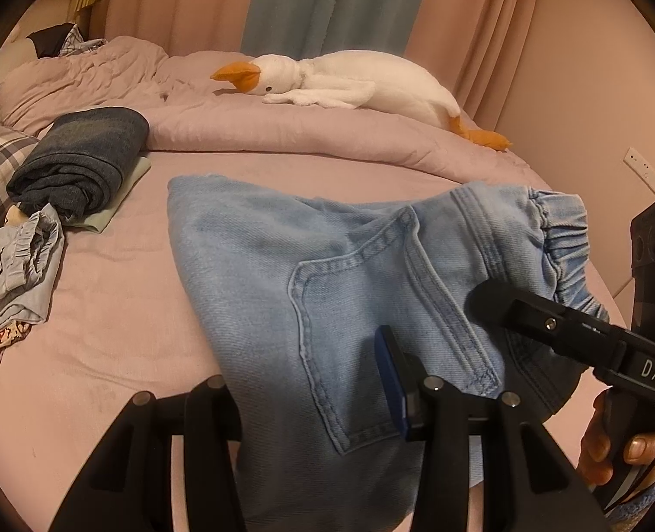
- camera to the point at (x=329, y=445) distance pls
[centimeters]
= 9.3
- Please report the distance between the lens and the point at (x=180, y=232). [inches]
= 4.4
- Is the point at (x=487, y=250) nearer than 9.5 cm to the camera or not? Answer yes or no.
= no
